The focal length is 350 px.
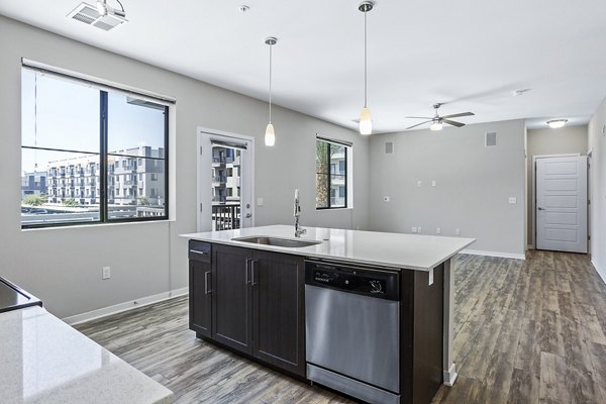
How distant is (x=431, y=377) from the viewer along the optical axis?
6.97 feet

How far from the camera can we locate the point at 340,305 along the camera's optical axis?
81.9 inches

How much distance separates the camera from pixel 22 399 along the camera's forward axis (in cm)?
62

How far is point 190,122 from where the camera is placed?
14.3 ft

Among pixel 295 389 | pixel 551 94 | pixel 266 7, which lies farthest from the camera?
pixel 551 94

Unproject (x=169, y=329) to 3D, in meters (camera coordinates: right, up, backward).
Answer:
(-1.24, -1.18, -3.20)

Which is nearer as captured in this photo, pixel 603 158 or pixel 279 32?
pixel 279 32

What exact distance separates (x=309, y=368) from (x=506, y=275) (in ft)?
14.4

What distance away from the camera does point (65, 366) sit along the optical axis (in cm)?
75

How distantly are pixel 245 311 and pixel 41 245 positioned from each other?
6.72 ft

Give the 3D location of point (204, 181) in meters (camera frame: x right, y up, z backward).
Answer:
(-1.30, 0.27, -4.56)

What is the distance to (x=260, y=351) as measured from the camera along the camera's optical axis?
8.21 feet

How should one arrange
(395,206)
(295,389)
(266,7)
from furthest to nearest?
(395,206)
(266,7)
(295,389)

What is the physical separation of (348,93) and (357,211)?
3536mm

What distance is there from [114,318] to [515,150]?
281 inches

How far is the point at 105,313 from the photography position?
3.56 metres

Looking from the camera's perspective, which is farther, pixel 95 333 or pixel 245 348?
pixel 95 333

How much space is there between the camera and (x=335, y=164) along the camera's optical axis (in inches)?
303

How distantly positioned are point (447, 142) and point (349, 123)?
85.8 inches

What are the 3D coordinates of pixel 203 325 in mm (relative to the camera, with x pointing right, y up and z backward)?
(-833, -1036, -2898)

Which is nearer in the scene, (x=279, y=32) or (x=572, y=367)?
(x=572, y=367)

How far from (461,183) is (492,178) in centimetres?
59

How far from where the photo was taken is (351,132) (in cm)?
784
